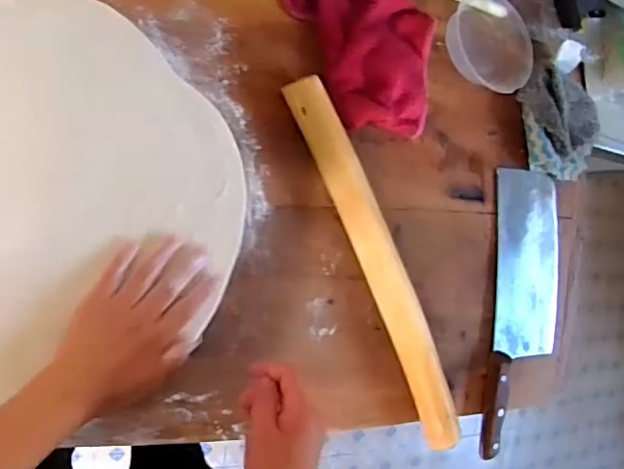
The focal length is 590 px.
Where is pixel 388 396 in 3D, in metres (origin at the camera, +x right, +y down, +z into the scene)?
(0.088, 0.170, 0.627)

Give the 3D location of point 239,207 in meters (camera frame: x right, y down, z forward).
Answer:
(-0.067, -0.025, 0.547)

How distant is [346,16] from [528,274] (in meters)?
0.371

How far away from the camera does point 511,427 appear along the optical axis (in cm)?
160.7

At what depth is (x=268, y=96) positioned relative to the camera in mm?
553

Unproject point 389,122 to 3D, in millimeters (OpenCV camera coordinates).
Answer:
(82, -110, 586)

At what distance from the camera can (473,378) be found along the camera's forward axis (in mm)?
679

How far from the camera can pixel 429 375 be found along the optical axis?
610 mm

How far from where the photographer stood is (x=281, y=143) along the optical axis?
1.848 feet

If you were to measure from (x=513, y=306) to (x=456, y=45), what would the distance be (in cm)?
30.4

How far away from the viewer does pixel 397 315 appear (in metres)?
0.593

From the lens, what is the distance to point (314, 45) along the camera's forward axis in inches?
22.22

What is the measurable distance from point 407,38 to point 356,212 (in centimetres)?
20.8

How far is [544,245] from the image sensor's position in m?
0.718

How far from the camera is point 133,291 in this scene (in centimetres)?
49.2
